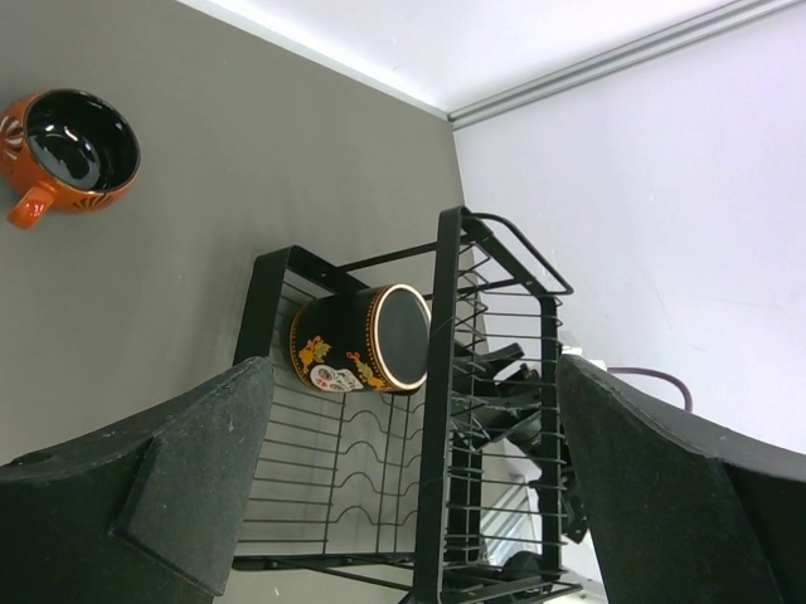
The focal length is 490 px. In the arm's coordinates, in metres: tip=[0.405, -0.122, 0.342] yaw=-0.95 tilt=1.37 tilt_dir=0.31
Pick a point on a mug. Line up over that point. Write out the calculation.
Mug: pixel (71, 150)
Going straight down, the gripper lands at: (23, 422)
Error right in the picture ≈ -0.021 m (measured in the arm's xy plane; from this camera angle, the point appears right of the landing spot)
Error up in the picture ≈ 0.194 m
Picture right, in the arm's axes = (cos(yaw), sin(yaw)) = (cos(-0.95), sin(-0.95)) = (0.582, -0.813)
Picture up, in the arm's axes = (-sin(yaw), cos(yaw)) = (0.813, 0.582)
Move = error right × picture right + error up × picture up = -0.021 × (0.582, -0.813) + 0.194 × (0.813, 0.582) = (0.145, 0.130) m
New position = tip + move = (0.405, -0.122) + (0.145, 0.130) = (0.550, 0.008) m
Length of the move = √(0.145² + 0.130²) = 0.195 m
Already lined up (within 0.02 m)? 0.195 ≥ 0.02, so no
